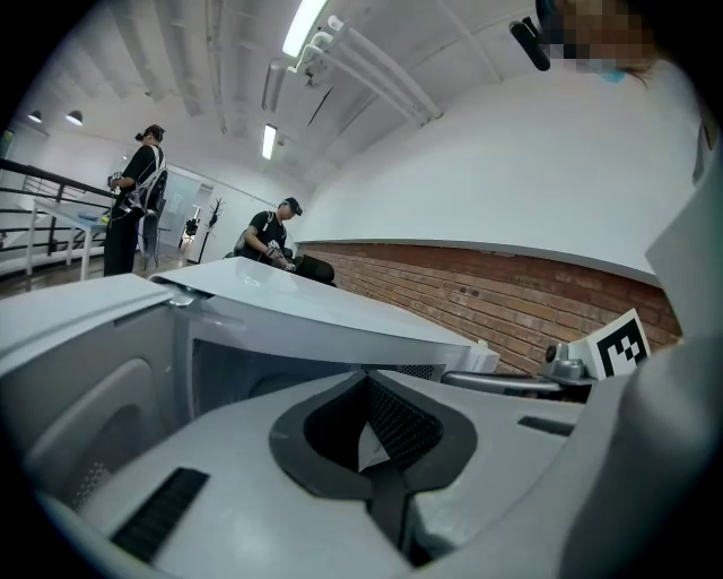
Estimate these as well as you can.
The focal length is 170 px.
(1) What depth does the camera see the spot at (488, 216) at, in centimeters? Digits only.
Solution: 71.4
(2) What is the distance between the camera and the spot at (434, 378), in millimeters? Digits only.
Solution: 229
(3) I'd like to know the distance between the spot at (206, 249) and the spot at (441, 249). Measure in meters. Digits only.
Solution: 4.719
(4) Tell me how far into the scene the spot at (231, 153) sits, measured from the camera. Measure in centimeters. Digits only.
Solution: 282.3
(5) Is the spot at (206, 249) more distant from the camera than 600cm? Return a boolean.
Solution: false
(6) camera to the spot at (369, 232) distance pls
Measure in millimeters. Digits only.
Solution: 1547
